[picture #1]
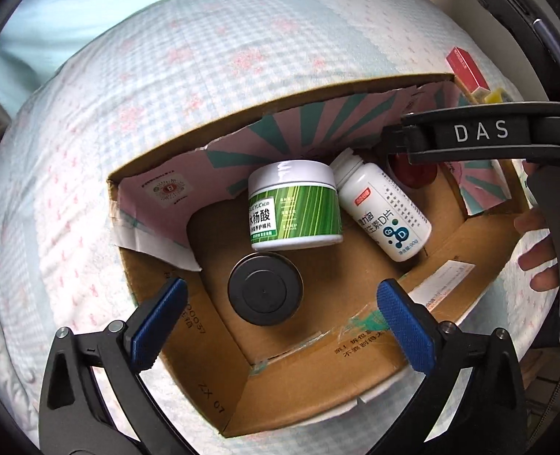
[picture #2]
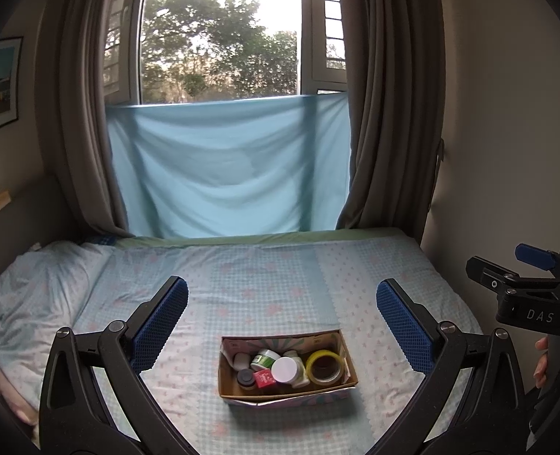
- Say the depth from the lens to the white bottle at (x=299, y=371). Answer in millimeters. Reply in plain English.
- It's roughly 464 mm from the lens.
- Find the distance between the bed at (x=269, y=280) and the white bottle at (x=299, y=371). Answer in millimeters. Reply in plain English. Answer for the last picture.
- About 394 mm apart.
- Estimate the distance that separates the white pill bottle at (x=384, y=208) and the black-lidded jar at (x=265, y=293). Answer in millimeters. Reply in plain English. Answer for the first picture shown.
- That's roughly 110 mm.
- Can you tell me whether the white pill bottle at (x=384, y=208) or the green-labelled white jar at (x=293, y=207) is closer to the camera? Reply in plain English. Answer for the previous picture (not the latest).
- The closer one is the green-labelled white jar.
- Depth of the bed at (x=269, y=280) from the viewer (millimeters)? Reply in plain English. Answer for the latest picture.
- About 816 mm.
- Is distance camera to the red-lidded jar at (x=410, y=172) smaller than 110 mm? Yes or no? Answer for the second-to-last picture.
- No
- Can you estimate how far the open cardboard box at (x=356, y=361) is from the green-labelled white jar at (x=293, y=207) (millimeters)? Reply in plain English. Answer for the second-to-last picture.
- roughly 106 mm
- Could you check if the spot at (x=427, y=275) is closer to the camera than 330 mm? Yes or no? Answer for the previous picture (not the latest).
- Yes
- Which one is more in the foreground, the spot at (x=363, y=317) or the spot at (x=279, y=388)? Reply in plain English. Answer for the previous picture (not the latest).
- Going with the spot at (x=279, y=388).
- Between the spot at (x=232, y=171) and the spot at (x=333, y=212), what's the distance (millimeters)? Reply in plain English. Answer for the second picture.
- I'd say 608 mm.
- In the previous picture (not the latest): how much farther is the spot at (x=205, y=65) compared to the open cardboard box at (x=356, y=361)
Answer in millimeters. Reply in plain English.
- 106 mm, approximately.
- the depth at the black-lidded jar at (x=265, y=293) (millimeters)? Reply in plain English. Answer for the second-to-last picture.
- The depth is 144 mm.
